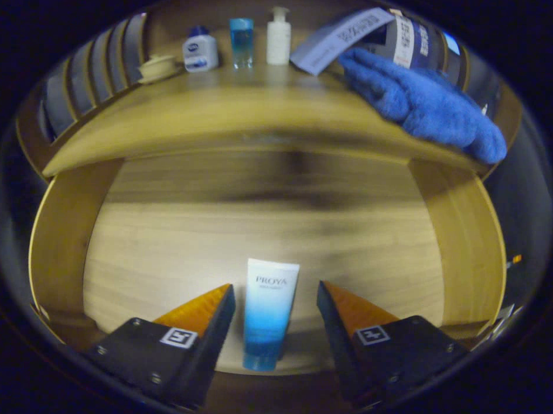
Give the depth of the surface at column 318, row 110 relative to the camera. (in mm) 138 millimeters
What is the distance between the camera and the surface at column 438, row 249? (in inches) 7.8 inches
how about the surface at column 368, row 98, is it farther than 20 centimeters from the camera no
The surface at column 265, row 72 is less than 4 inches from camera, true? no
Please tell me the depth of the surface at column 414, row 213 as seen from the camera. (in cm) 22.9 centimeters
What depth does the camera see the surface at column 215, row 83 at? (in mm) 187 millimeters
